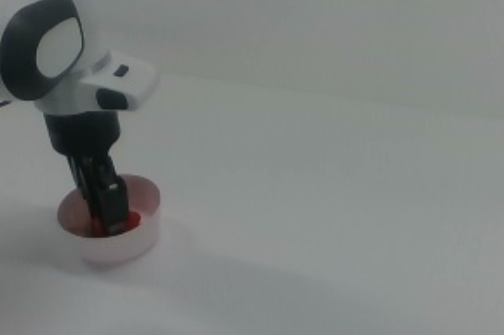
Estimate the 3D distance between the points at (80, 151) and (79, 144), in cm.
0.8
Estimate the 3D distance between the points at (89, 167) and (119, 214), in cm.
6.1
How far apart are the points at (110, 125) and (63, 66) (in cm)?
13.5
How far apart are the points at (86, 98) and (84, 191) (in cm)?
16.5
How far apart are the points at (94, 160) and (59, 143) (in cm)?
4.0
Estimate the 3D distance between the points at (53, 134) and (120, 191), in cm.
9.2
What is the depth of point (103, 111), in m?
1.08
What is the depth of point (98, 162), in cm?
109.9
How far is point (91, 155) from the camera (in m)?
1.09
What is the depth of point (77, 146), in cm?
108.5
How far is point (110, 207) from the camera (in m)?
1.10
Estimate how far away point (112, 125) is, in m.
1.10
